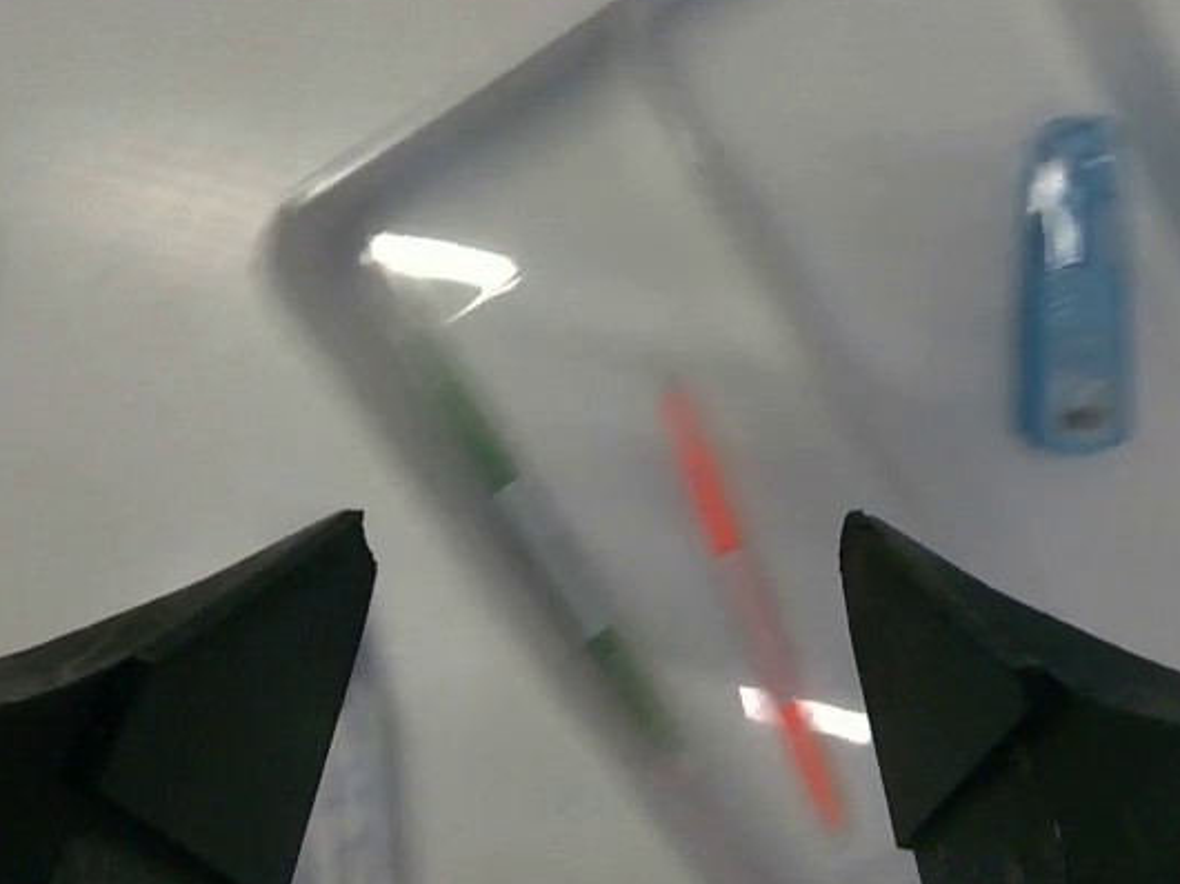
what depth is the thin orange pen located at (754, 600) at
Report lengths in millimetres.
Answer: Looks like 243 mm.
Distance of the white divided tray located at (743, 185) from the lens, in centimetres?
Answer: The camera is 22 cm from the white divided tray located at (743, 185).
